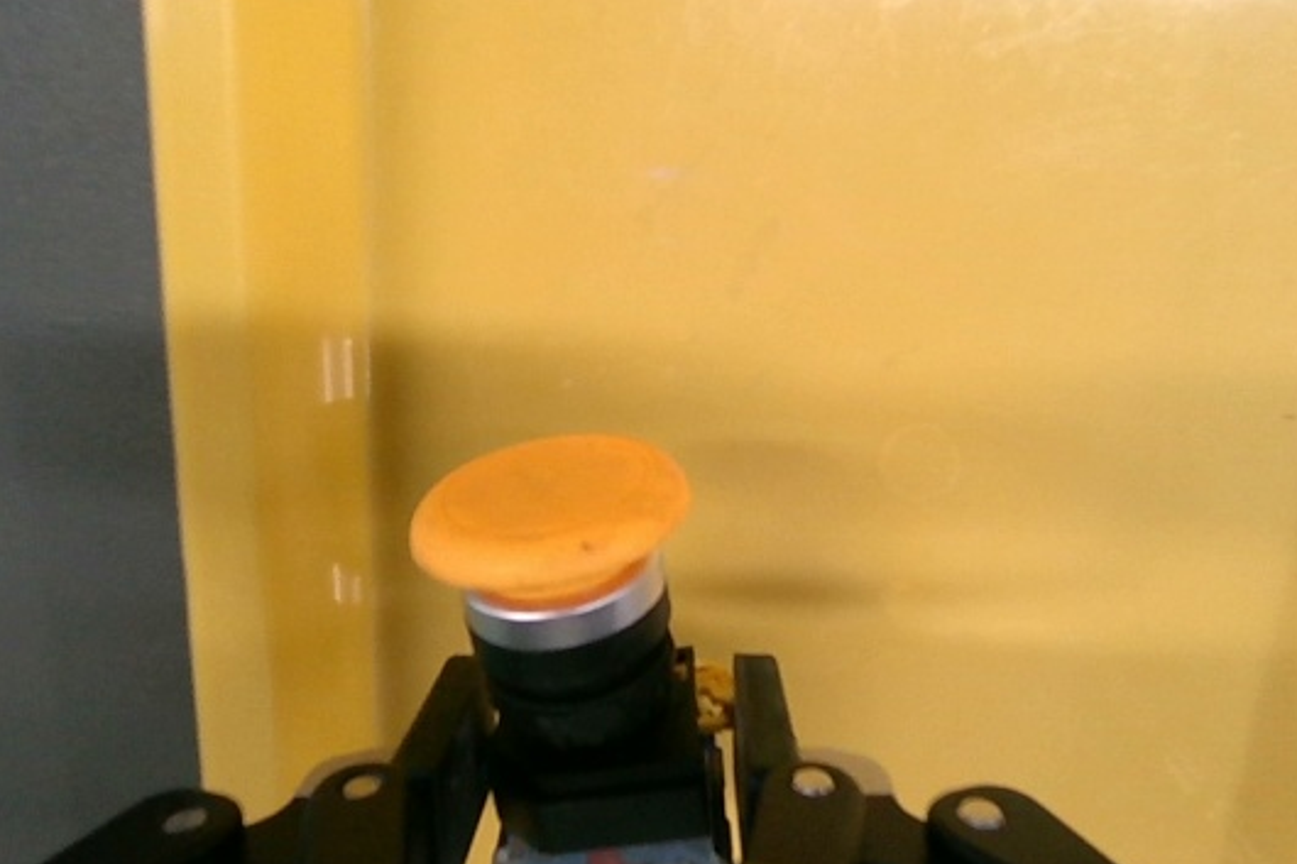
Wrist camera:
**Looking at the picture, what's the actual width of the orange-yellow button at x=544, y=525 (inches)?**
1.5 in.

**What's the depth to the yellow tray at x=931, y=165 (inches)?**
7.0 in.

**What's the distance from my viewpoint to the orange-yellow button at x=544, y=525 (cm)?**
13.1 cm.

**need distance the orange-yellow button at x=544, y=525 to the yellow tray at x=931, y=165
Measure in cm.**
10.1 cm.

